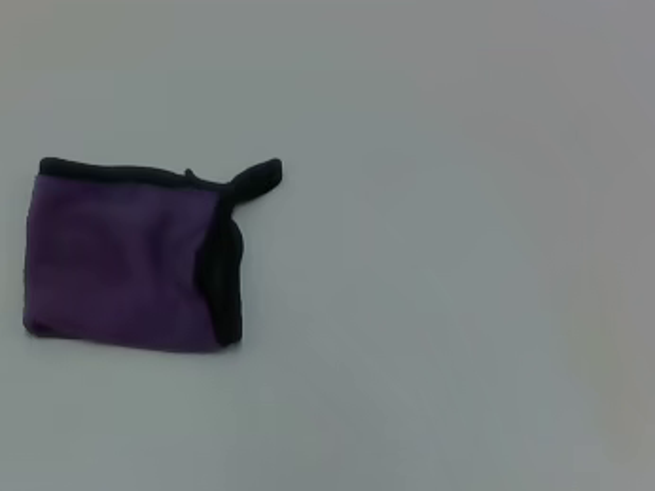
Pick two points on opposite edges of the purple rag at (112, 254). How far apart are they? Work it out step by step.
True size: about 11.4 cm
Endpoints: (26, 254), (241, 256)
Size in the image = sqrt((241 - 26)^2 + (256 - 254)^2) = 215 px
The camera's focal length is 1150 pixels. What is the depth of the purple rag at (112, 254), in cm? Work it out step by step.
Depth = focal length * true size / size in the image = 1150 * 11.4 / 215 = 61.0 cm
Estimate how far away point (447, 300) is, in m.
0.603
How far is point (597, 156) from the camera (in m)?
0.657
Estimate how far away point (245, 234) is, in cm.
62.4
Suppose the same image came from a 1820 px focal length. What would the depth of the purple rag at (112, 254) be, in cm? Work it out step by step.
Depth = focal length * true size / size in the image = 1820 * 11.4 / 215 = 96.5 cm
